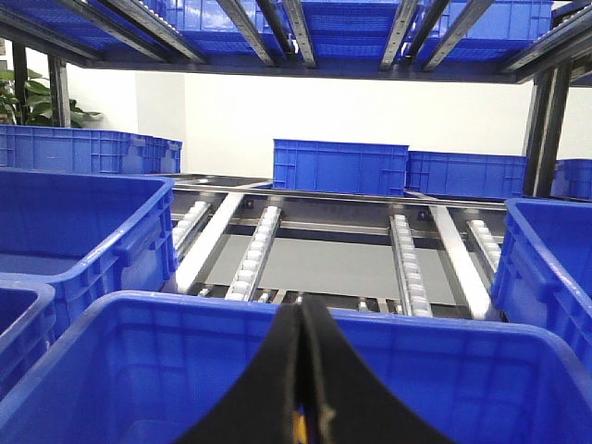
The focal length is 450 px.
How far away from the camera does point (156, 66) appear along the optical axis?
209.4 cm

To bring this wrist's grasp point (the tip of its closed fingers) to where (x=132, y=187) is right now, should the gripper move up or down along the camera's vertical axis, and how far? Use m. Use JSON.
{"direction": "up", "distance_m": 0.072}

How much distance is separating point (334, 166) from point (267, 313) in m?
1.099

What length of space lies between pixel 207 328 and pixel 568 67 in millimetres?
1769

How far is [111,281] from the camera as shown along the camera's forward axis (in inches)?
22.51

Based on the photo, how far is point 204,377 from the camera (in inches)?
18.52

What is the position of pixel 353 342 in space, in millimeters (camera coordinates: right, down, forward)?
(58, 124, 433)

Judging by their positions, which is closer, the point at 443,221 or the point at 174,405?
the point at 174,405

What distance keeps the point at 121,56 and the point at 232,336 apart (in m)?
1.974

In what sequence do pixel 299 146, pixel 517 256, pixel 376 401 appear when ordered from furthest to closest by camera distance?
1. pixel 299 146
2. pixel 517 256
3. pixel 376 401

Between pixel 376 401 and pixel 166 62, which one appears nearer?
pixel 376 401

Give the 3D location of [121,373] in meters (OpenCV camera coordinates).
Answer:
(-0.175, 0.165, 0.469)

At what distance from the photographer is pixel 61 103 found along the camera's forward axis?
79.67 inches

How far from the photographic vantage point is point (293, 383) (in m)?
0.078

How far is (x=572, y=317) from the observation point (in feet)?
1.599

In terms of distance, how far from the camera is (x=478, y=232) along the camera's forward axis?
1028 mm

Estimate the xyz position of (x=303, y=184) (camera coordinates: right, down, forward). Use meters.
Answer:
(0.036, -0.089, 1.502)

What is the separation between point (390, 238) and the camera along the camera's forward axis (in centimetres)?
103.8

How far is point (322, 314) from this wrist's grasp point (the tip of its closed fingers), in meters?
0.014

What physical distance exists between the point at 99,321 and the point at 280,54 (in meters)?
1.748

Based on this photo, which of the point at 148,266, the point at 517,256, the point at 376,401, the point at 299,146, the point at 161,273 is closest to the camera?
the point at 376,401

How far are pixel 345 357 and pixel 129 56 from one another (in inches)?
88.95

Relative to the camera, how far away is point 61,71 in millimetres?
1987

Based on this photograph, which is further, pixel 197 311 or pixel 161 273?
pixel 161 273

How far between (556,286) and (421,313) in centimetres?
21.7

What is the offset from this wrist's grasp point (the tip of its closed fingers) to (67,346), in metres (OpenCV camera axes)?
(-0.190, 0.080, 0.266)

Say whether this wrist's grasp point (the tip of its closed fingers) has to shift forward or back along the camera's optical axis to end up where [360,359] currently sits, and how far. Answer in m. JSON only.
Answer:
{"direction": "back", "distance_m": 0.031}
